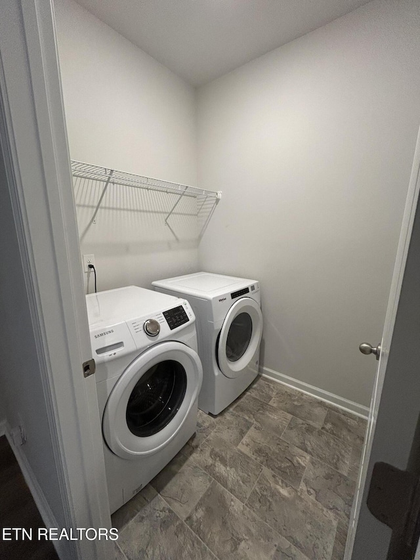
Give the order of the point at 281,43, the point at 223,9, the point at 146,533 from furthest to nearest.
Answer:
the point at 281,43, the point at 223,9, the point at 146,533

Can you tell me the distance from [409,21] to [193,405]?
2398 mm

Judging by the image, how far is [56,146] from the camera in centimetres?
56

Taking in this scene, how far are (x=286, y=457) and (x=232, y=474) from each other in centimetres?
35

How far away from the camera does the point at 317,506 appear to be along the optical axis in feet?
3.69

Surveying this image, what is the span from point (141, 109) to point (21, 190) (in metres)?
1.60

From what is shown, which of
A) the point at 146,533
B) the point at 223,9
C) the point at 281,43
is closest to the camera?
the point at 146,533

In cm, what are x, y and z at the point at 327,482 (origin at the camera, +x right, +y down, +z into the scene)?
(64, 109, 123)

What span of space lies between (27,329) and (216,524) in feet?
3.92

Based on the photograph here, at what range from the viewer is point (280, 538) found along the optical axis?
1007 mm

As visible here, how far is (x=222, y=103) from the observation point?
1.93 meters

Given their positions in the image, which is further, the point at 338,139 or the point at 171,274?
the point at 171,274

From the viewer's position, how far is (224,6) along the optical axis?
1305 millimetres

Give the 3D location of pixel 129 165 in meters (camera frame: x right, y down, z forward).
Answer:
(-0.60, -0.85, 1.69)

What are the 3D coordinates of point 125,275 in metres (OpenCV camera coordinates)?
(-0.66, -0.04, 1.78)

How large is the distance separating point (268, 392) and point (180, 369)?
1035mm

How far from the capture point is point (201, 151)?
84.8 inches

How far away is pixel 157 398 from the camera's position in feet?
4.18

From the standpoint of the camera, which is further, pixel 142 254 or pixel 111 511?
pixel 142 254

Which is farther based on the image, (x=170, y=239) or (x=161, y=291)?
(x=170, y=239)

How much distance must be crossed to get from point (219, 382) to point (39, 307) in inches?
51.5

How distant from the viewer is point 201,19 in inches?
54.5

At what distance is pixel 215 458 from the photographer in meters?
1.36
